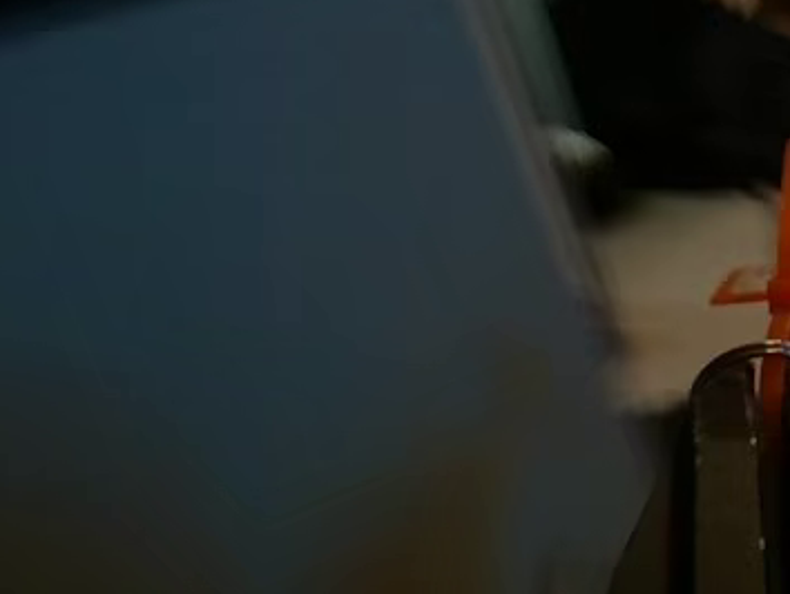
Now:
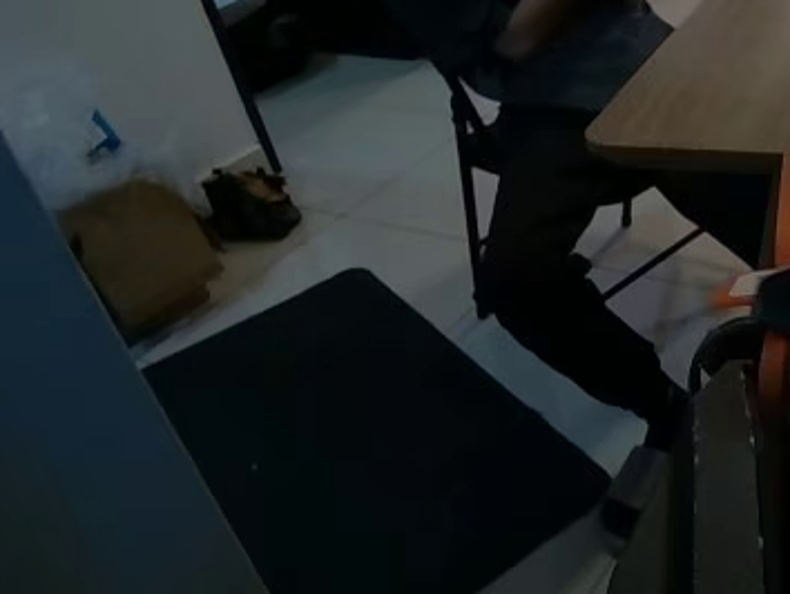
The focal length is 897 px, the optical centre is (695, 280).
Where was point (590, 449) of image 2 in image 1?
out of view
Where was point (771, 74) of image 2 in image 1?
out of view
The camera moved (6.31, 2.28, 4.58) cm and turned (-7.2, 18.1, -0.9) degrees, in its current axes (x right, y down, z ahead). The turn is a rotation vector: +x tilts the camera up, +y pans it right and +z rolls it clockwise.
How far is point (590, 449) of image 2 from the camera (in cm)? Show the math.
Match in image 1: out of view, so can't triangulate
Depth by eye ≈ 130.9 cm
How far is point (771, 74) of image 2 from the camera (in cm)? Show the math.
Match in image 1: out of view, so can't triangulate
Depth by eye ≈ 75.5 cm
